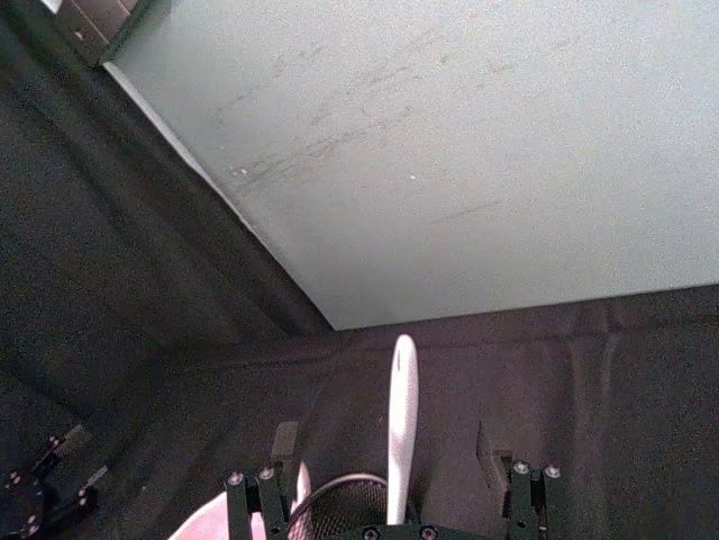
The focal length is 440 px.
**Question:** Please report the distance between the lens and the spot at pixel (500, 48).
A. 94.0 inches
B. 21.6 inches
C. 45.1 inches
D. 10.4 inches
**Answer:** B. 21.6 inches

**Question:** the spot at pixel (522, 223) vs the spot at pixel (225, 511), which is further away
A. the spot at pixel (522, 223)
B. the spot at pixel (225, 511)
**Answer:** A. the spot at pixel (522, 223)

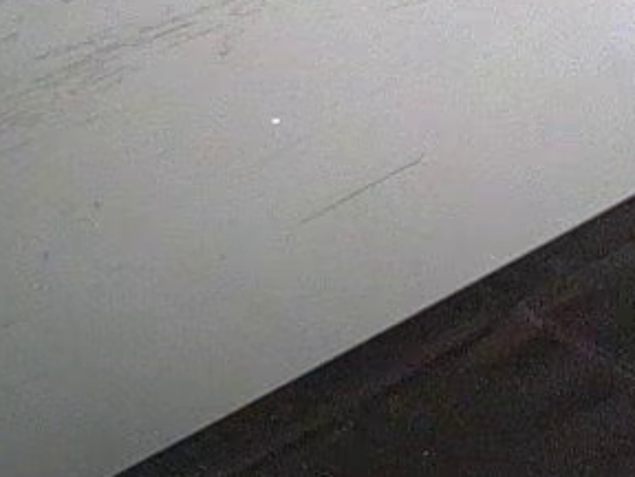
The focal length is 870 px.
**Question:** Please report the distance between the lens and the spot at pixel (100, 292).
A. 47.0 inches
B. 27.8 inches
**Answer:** B. 27.8 inches

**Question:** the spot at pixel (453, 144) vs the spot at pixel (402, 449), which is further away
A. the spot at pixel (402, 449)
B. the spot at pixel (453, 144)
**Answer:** B. the spot at pixel (453, 144)

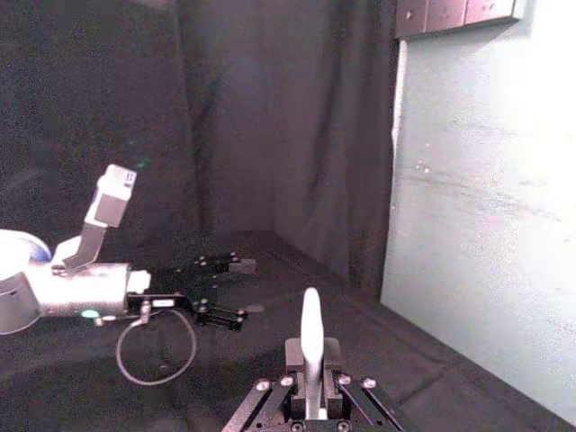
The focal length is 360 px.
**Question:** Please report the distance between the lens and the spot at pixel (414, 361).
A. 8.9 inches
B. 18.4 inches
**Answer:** B. 18.4 inches

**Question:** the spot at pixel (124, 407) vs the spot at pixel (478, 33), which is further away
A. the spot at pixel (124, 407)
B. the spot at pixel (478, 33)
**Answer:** B. the spot at pixel (478, 33)

